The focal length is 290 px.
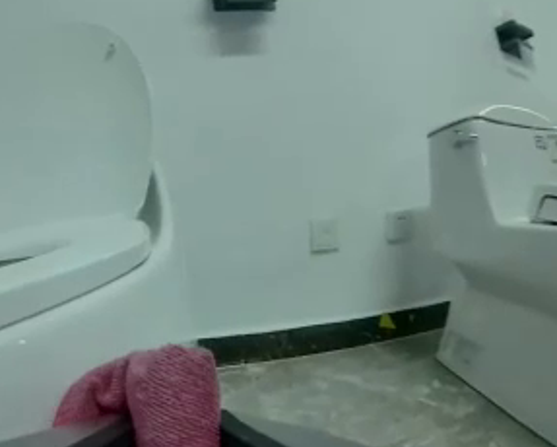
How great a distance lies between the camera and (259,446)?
0.231ft

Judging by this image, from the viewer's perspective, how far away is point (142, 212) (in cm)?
35.4

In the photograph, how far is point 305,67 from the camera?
0.816 meters

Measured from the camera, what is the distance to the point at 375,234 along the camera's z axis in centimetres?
88.4

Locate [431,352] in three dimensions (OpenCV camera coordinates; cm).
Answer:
(47.3, 35.5, 83.1)

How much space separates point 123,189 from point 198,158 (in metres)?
0.390

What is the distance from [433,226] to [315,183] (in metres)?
0.317

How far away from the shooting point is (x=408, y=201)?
91.5 cm

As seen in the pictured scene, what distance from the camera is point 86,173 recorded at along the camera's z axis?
1.185 ft

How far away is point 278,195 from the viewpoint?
0.797 m

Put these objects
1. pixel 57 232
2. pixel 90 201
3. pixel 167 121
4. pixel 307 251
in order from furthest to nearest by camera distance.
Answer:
pixel 307 251 → pixel 167 121 → pixel 90 201 → pixel 57 232

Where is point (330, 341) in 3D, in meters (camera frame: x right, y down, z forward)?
(0.166, 0.336, 0.849)

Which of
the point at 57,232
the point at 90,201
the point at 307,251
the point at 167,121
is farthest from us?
the point at 307,251

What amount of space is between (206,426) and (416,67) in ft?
3.653

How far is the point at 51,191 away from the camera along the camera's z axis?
34.4 cm

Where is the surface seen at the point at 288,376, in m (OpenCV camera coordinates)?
(0.042, 0.388, 0.716)

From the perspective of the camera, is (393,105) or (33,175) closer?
(33,175)

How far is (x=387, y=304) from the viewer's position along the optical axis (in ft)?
2.968

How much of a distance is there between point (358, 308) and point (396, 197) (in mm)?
339

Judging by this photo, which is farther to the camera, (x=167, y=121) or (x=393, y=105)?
(x=393, y=105)

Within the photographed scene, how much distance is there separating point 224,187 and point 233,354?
457mm

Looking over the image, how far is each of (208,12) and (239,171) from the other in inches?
17.97
